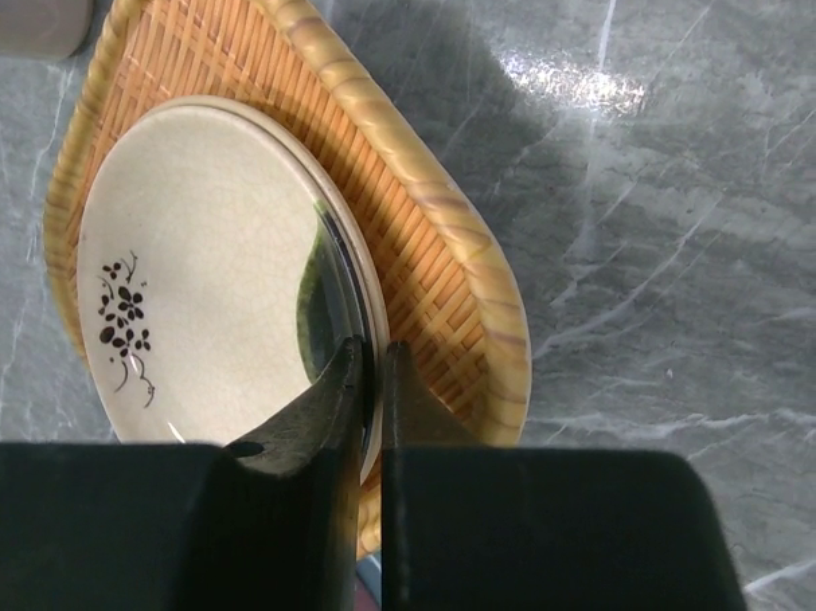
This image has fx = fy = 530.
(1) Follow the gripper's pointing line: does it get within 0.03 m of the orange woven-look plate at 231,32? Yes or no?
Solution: no
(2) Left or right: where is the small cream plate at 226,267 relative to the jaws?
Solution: Left, as far as I can tell.
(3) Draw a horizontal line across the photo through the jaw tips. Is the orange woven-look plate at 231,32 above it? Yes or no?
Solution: Yes.
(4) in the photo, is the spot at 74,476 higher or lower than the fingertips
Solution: The spot at 74,476 is lower in the photo.
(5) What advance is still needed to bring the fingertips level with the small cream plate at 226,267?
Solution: 0.044 m in the pointing direction.
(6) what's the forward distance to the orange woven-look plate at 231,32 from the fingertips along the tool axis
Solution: Looks like 0.080 m.
